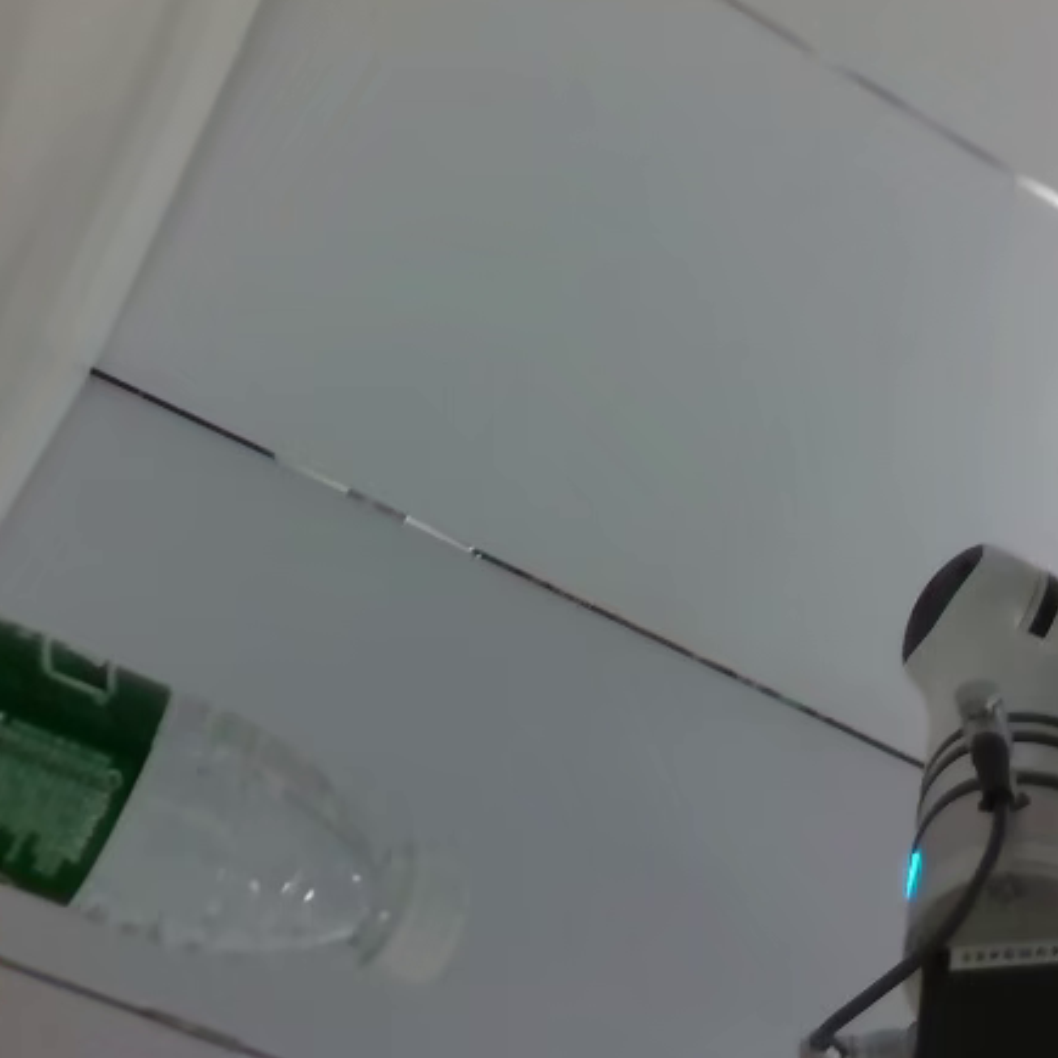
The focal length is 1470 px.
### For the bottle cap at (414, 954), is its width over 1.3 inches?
no

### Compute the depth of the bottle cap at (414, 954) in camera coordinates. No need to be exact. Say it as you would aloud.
sixteen inches

